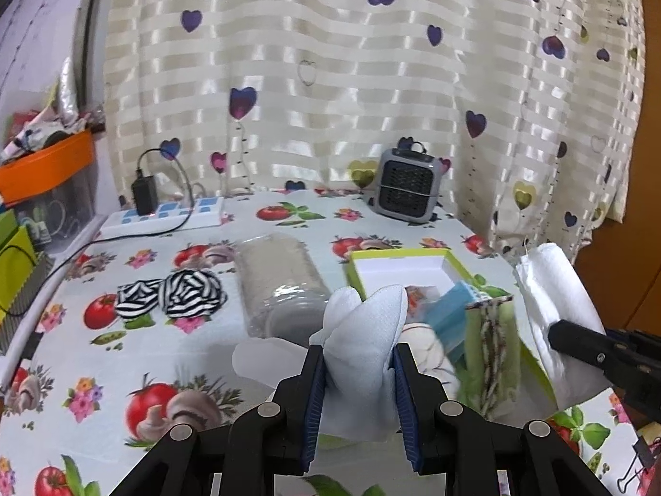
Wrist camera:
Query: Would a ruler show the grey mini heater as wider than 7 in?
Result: nope
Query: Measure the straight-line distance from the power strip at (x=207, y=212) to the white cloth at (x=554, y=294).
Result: 20.0 in
